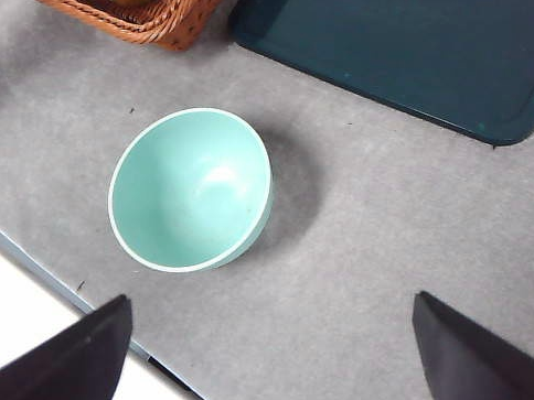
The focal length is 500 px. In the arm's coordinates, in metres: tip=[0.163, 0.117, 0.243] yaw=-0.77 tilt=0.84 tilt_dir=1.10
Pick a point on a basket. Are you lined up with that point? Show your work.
Basket: pixel (200, 4)
Going straight down, the gripper lands at: (380, 374)
Error right in the image: about -0.119 m
Error up in the image: about 0.290 m
Image right, in the arm's axes = (cos(yaw), sin(yaw)) = (cos(-0.77), sin(-0.77)) = (0.718, -0.696)
Image up, in the arm's axes = (-sin(yaw), cos(yaw)) = (0.696, 0.718)
Move = error right * image right + error up * image up = -0.119 * (0.718, -0.696) + 0.290 * (0.696, 0.718) = (0.116, 0.291) m
New position = tip + move = (0.163, 0.117) + (0.116, 0.291) = (0.279, 0.408) m
Distance to move = sqrt(0.116^2 + 0.291^2) = 0.313 m
Lined up (within 0.02 m)? 0.313 >= 0.02, so no
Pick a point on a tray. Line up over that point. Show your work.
Tray: pixel (428, 22)
Going straight down, the gripper lands at: (380, 374)
Error right in the image: about 0.061 m
Error up in the image: about 0.258 m
Image right, in the arm's axes = (cos(yaw), sin(yaw)) = (cos(-0.77), sin(-0.77)) = (0.718, -0.696)
Image up, in the arm's axes = (-sin(yaw), cos(yaw)) = (0.696, 0.718)
Move = error right * image right + error up * image up = 0.061 * (0.718, -0.696) + 0.258 * (0.696, 0.718) = (0.223, 0.143) m
New position = tip + move = (0.163, 0.117) + (0.223, 0.143) = (0.386, 0.260) m
Distance to move = sqrt(0.223^2 + 0.143^2) = 0.265 m
Lined up before the move (within 0.02 m)? 0.265 >= 0.02, so no
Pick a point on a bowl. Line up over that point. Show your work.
Bowl: pixel (192, 188)
Going straight down, the gripper lands at: (380, 374)
Error right in the image: about -0.132 m
Error up in the image: about 0.138 m
Image right, in the arm's axes = (cos(yaw), sin(yaw)) = (cos(-0.77), sin(-0.77)) = (0.718, -0.696)
Image up, in the arm's axes = (-sin(yaw), cos(yaw)) = (0.696, 0.718)
Move = error right * image right + error up * image up = -0.132 * (0.718, -0.696) + 0.138 * (0.696, 0.718) = (0.001, 0.191) m
New position = tip + move = (0.163, 0.117) + (0.001, 0.191) = (0.164, 0.308) m
Distance to move = sqrt(0.001^2 + 0.191^2) = 0.191 m
Lined up before the move (within 0.02 m)? 0.191 >= 0.02, so no
